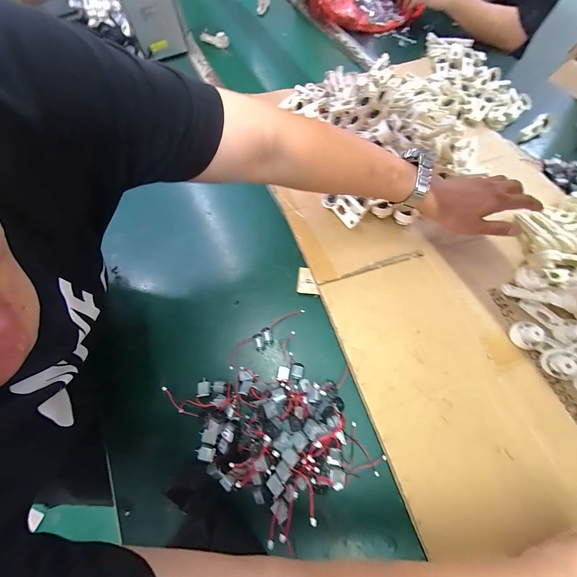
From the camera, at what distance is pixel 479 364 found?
1.215ft

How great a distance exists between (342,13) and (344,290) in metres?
0.938

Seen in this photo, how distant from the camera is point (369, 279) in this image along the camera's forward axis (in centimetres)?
41.9

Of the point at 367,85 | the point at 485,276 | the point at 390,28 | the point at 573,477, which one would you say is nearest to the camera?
the point at 573,477

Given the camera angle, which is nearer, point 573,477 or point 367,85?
point 573,477

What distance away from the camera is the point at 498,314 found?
404 mm

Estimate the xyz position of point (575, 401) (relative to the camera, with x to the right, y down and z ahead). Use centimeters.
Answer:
(40.3, 15.9, 35.5)

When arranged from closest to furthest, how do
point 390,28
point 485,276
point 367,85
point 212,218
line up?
point 485,276, point 212,218, point 367,85, point 390,28

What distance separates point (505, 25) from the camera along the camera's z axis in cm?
75.2

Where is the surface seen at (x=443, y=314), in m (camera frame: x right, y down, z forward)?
(0.244, 0.041, 0.399)

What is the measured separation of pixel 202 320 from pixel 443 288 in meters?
0.412

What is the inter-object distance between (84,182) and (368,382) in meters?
0.401

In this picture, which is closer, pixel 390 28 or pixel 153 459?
pixel 153 459

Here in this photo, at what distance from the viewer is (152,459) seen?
1.141ft

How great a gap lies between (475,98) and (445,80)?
8.7 centimetres

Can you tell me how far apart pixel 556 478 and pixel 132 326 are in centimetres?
63.9

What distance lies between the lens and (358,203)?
0.470 meters

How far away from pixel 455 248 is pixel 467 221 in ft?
0.292

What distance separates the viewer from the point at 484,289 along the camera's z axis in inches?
16.50

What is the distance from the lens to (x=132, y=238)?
1.603 ft

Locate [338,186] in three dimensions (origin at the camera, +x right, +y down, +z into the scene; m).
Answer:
(0.068, -0.140, 0.346)

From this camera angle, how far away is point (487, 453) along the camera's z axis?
1.086 ft

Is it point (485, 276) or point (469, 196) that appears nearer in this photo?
point (469, 196)
